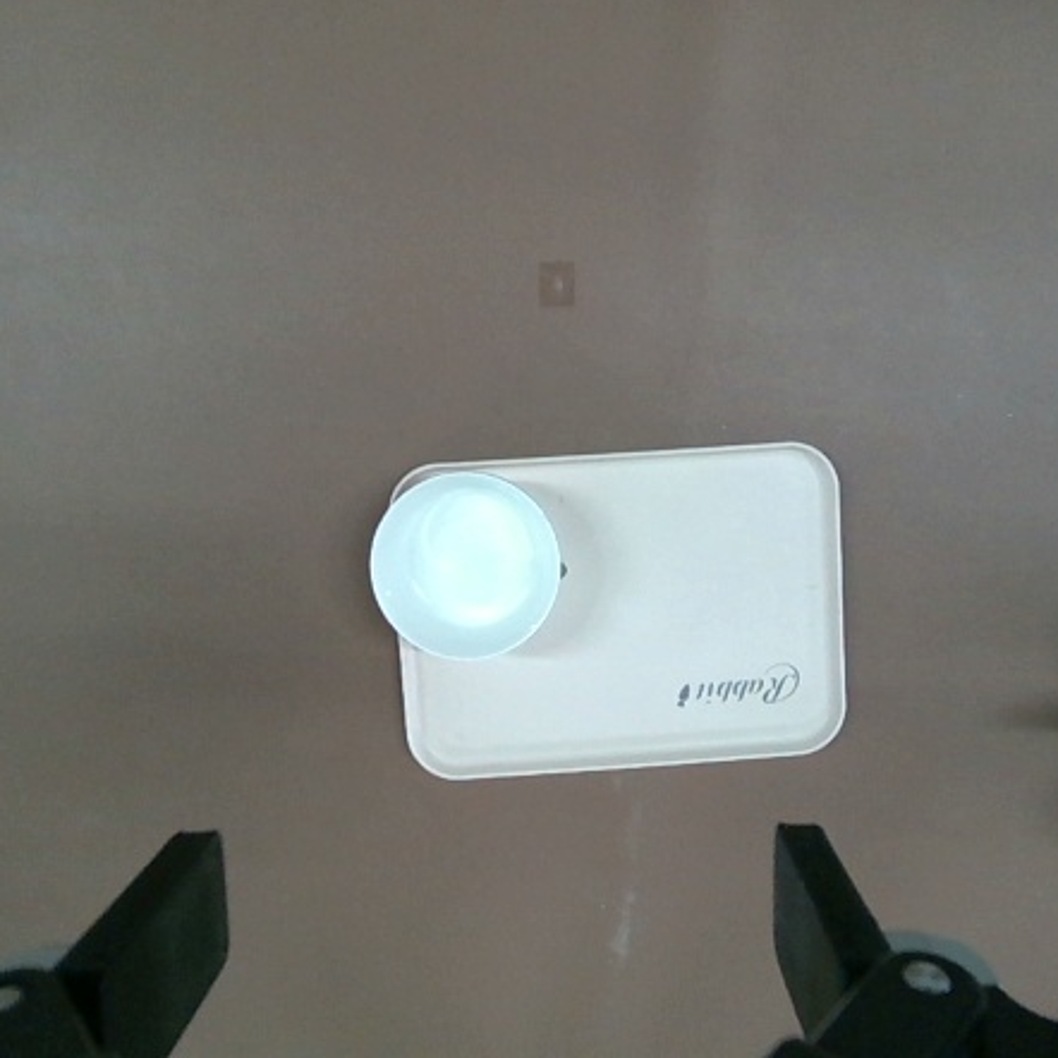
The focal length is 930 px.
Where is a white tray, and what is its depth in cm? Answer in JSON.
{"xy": [690, 637], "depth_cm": 64.5}
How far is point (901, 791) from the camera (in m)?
0.66
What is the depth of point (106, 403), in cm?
62.1
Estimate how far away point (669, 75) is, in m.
0.61
